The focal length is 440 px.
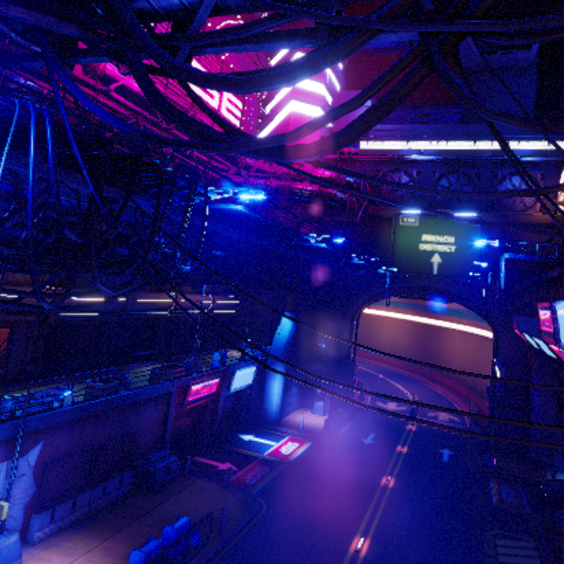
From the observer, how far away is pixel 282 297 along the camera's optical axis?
4163 centimetres

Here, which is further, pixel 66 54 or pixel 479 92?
pixel 479 92

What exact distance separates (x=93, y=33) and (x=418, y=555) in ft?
72.3

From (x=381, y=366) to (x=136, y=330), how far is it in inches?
1866

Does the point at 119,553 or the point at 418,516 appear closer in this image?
the point at 119,553

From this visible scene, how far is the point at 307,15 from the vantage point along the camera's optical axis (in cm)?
448

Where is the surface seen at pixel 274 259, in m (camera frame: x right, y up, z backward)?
(-0.29, 1.23, -21.99)

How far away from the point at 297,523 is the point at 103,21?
21.5 m

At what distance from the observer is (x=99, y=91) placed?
2203cm

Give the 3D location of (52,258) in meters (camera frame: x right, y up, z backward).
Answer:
(-5.64, 0.67, -11.40)

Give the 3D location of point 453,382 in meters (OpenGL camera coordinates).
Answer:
(21.64, -12.31, -54.66)

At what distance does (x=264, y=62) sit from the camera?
39103mm

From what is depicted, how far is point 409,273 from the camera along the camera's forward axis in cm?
3712

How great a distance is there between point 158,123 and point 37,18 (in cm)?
2066

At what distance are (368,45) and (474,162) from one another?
22.3 meters

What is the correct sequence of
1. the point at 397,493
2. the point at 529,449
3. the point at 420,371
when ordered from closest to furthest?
the point at 397,493 → the point at 529,449 → the point at 420,371

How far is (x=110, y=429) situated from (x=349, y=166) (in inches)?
1268

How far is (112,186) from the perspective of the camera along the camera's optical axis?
10505mm

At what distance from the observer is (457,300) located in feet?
126

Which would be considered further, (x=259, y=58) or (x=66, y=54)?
(x=259, y=58)

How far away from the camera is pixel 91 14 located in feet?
21.0

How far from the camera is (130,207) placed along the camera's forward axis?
1214 centimetres

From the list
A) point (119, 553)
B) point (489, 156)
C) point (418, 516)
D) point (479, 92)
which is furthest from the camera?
point (479, 92)
